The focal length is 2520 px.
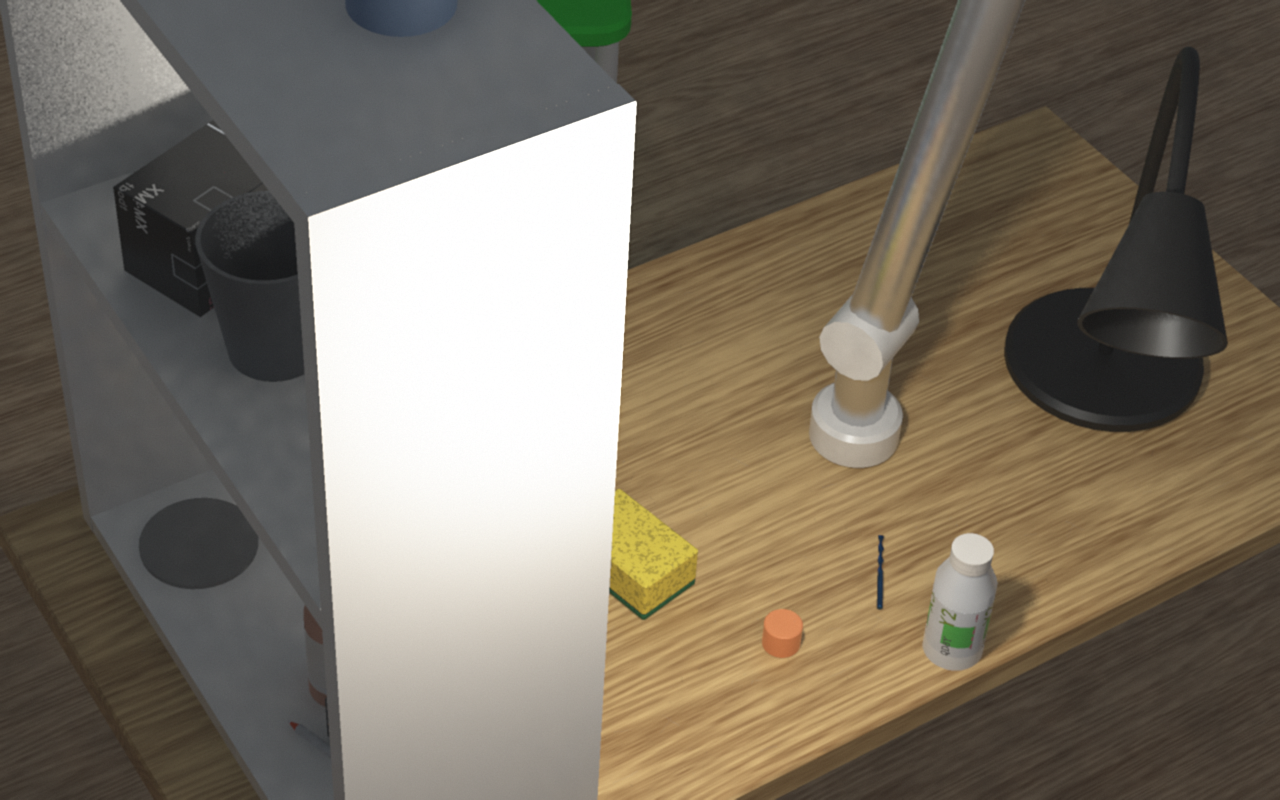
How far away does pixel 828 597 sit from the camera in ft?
6.29

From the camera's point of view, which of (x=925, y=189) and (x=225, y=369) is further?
(x=925, y=189)

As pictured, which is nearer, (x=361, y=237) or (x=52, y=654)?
(x=361, y=237)

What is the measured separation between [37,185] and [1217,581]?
1790 millimetres

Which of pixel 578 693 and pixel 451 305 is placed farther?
pixel 578 693

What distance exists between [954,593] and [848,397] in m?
0.23

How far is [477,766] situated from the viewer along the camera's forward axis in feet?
5.30

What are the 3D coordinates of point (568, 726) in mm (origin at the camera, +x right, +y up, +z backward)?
(-47, -213, -1645)

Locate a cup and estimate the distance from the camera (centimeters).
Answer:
[254,306], 152.7 centimeters

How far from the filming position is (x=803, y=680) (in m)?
1.86

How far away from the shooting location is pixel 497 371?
137.7 centimetres

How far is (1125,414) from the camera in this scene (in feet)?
6.71

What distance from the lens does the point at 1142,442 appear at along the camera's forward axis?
204.9 centimetres

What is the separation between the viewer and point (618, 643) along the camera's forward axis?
6.150 ft

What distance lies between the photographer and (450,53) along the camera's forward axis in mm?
1322

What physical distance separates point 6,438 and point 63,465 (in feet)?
0.29

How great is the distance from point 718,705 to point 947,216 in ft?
1.96

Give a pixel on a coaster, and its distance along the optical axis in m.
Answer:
(198, 543), 1.898 m

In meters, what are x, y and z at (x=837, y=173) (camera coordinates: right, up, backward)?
(0.279, 0.320, -3.566)
